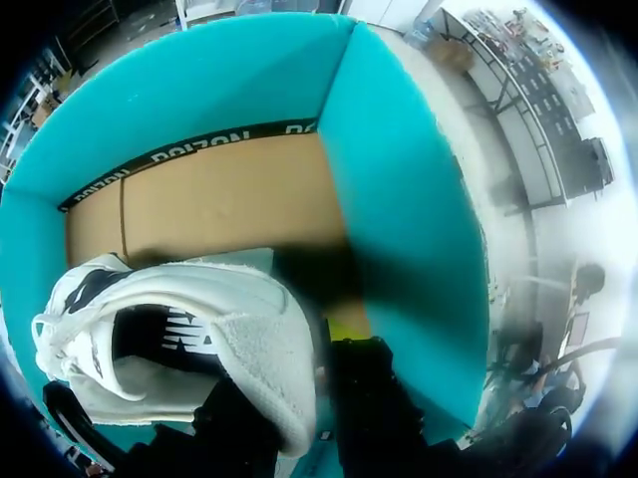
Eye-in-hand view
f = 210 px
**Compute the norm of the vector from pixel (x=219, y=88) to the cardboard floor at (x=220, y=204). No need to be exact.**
11 cm.

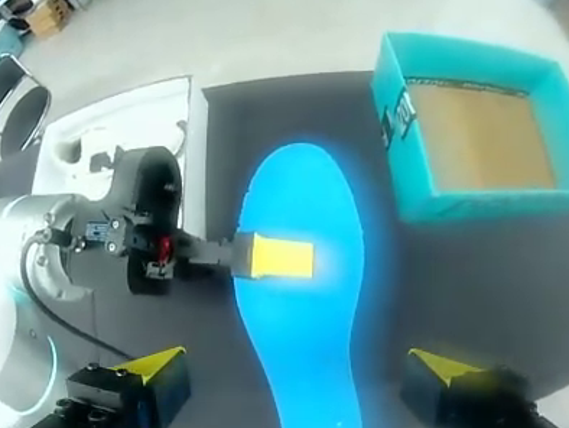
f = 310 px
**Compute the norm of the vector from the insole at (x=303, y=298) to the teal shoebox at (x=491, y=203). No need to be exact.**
36 cm.

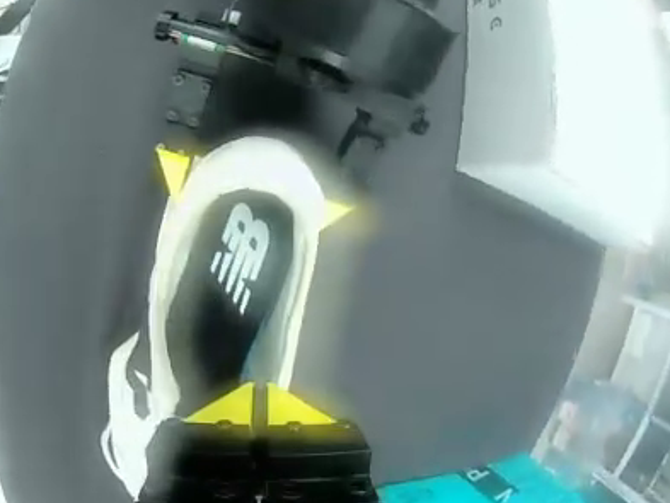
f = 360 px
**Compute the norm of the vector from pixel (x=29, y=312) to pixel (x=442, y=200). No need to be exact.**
34 cm.

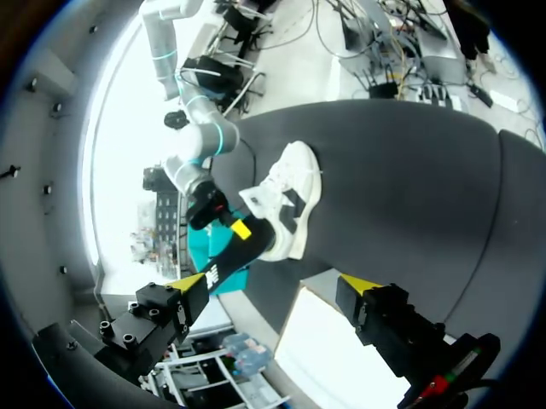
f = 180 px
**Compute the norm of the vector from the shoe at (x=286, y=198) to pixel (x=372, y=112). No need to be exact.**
26 cm.

